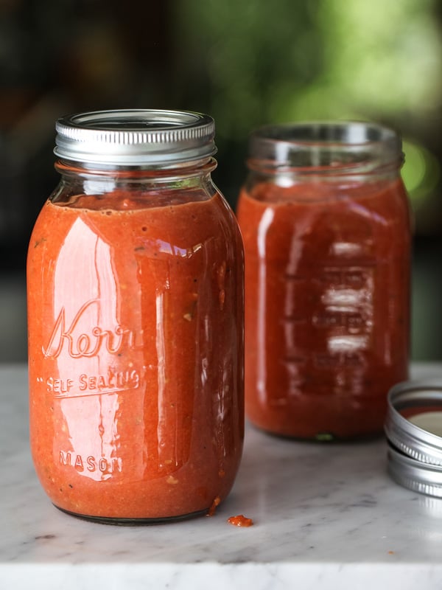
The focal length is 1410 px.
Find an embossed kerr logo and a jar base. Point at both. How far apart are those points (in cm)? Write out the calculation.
Embossed kerr logo: at (87, 337), depth ~ 61.6 cm
Jar base: at (133, 520), depth ~ 63.6 cm
Gap in the image plane ~ 8.5 cm
Depth gap = 63.6 - 61.6 = 2.0 cm
Straight-line distance = sqrt(gap in the image plane**2 + depth gap**2) = sqrt(8.5**2 + 2.0**2) = 8.7 cm
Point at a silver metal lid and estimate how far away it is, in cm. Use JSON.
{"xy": [135, 137], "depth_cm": 60.1}
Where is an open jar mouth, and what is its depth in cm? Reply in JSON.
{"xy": [325, 148], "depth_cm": 76.0}
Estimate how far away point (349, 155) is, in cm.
76.4
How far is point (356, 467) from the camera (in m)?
0.71
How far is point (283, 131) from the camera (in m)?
0.79
